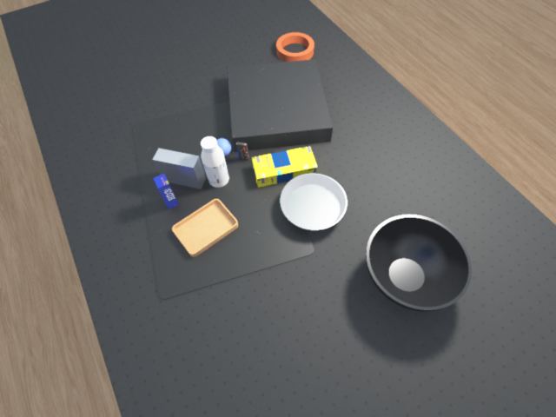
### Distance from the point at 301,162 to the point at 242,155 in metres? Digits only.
0.132

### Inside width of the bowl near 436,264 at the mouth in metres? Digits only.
0.164

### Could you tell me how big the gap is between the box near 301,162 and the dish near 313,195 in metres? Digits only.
0.010

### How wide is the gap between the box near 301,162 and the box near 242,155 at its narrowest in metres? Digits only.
0.019

